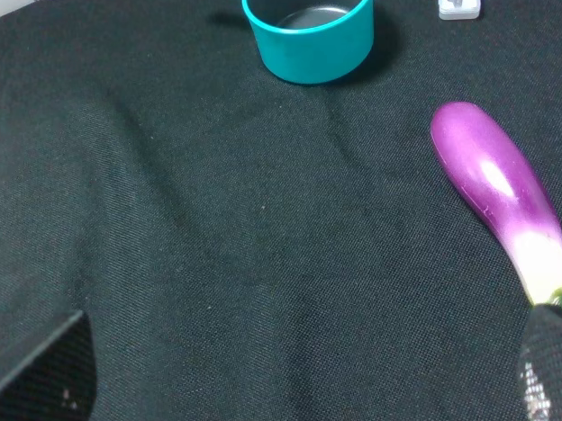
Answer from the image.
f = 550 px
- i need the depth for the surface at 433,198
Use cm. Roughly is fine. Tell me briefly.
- The range from the camera to the surface at 433,198 is 41cm.
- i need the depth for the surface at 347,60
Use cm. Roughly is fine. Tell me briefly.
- The range from the camera to the surface at 347,60 is 47cm.
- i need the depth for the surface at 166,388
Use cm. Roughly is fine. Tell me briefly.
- The range from the camera to the surface at 166,388 is 36cm.
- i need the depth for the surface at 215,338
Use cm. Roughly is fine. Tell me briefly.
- The range from the camera to the surface at 215,338 is 38cm.
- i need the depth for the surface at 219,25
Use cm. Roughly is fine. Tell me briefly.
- The range from the camera to the surface at 219,25 is 55cm.
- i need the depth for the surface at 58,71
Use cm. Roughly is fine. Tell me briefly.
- The range from the camera to the surface at 58,71 is 54cm.
